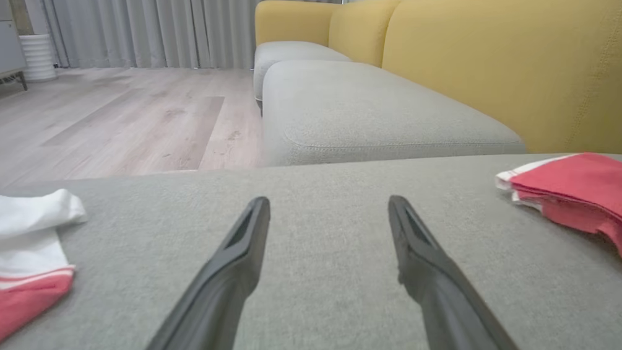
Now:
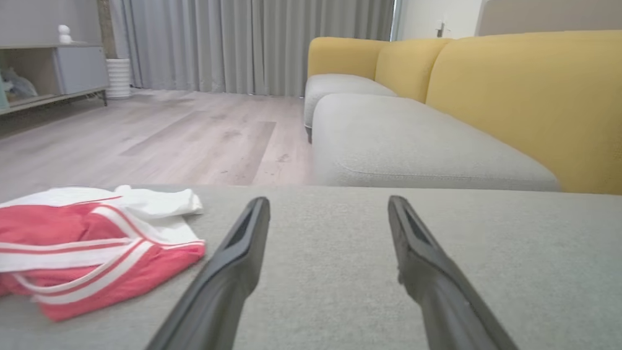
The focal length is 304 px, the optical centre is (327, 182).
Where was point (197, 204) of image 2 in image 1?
[75, 210]
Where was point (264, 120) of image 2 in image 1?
[211, 95]
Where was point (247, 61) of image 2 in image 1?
[188, 30]
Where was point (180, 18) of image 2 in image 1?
out of view
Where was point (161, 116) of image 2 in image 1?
[92, 97]
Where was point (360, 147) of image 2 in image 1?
[310, 117]
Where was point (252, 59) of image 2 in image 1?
[194, 28]
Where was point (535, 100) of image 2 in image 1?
[494, 56]
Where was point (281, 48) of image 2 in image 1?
[225, 14]
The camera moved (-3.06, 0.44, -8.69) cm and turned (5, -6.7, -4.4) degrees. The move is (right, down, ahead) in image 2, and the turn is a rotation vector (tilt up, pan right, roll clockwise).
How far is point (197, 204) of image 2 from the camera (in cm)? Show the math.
In image 1: (75, 210)
Lens distortion: too large to triangulate
Depth by eye: about 35.9 cm
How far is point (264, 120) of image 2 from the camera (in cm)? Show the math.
In image 1: (211, 95)
Lens distortion: small
Without the rotation = (211, 95) rotated by (-5, 6.7, 4.4) degrees = (258, 119)
Disparity in x = 258 - 264 = -6 px, too small to triangulate
Depth by eye: about 242.7 cm
